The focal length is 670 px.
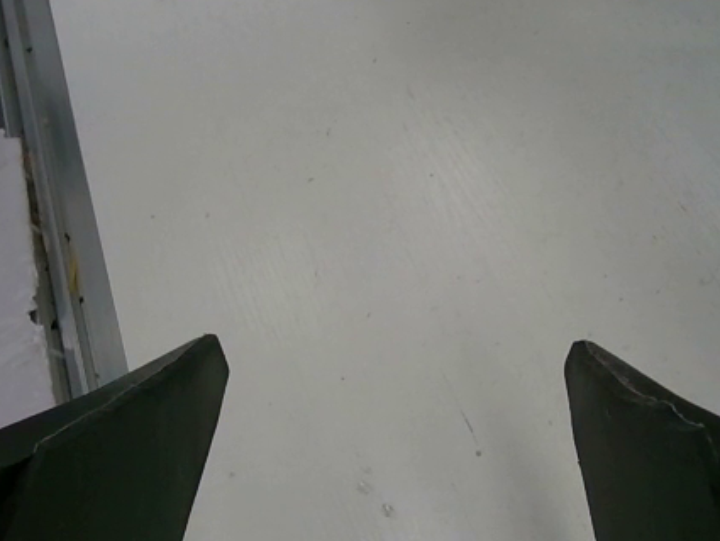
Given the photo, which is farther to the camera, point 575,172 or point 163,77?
point 163,77

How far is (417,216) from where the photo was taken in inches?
14.10

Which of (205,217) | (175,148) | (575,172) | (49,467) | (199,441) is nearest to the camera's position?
(49,467)

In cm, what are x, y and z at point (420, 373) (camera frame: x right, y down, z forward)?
(3.0, 5.0, 31.9)

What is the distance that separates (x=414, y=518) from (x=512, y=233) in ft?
0.482

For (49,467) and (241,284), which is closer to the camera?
(49,467)

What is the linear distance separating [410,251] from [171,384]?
0.777ft

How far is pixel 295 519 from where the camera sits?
308mm

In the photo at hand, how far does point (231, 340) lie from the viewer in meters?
0.361

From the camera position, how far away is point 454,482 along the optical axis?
293 millimetres

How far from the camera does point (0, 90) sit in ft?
1.703

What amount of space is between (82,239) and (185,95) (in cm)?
11.5

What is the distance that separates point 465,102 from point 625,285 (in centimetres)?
14.4

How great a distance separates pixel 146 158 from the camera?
439mm

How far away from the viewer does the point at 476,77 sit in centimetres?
38.6

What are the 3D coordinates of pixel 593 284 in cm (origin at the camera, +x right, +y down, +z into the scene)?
(11.3, 0.6, 31.1)

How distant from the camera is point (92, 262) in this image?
1.399 ft

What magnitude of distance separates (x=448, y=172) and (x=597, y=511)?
261 mm

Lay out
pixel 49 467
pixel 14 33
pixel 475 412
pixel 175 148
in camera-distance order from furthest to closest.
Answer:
pixel 14 33 → pixel 175 148 → pixel 475 412 → pixel 49 467

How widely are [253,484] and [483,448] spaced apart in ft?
0.369

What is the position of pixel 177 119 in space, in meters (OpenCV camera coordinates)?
(-0.118, -0.098, 0.446)

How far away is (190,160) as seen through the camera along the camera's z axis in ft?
1.400
